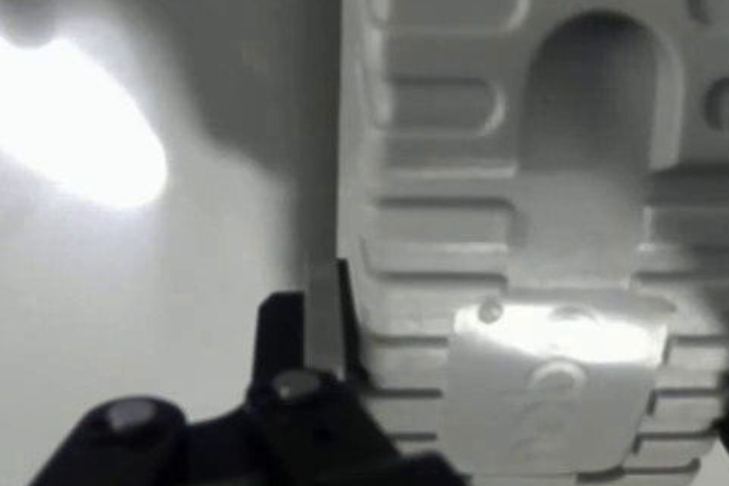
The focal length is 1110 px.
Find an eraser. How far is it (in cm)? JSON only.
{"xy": [581, 135], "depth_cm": 13.6}
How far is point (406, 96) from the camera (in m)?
0.130
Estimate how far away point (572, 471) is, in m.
0.161
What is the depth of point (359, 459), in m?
0.113
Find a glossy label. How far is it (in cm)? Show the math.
Pixel: (561, 411)
Edges: (444, 386), (652, 386)
Size in pixels = 652 - 444 = 208 px
Actual size ≈ 2.9 cm
Depth = focal length · actual size / size in pixels = 1110 · 2.9 / 208 = 15.5 cm
